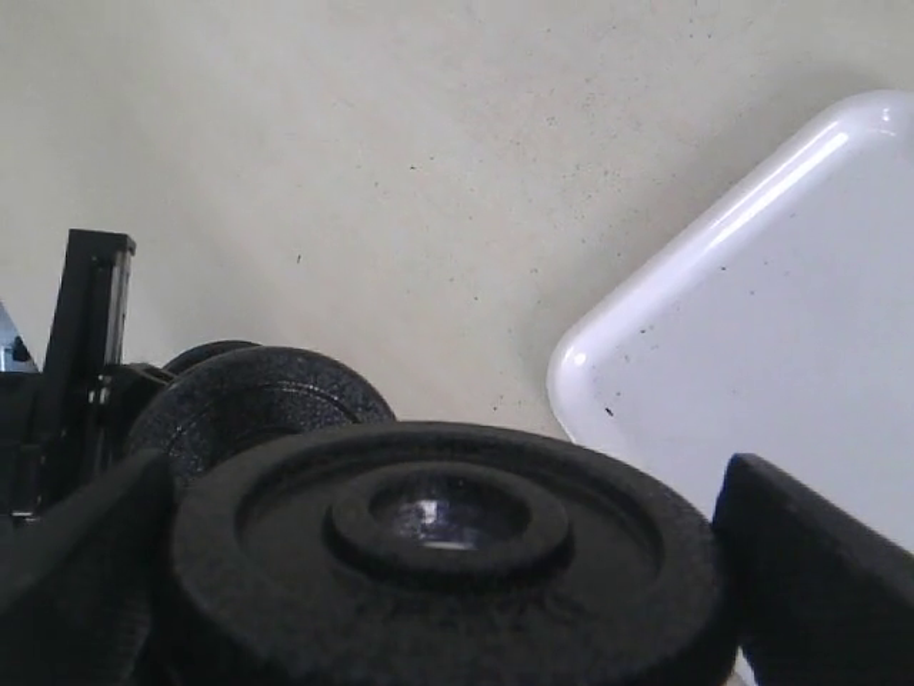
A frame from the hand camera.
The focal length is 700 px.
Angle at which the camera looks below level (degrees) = 59°
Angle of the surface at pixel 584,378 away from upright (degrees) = 67°
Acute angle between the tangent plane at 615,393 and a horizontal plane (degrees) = 1°
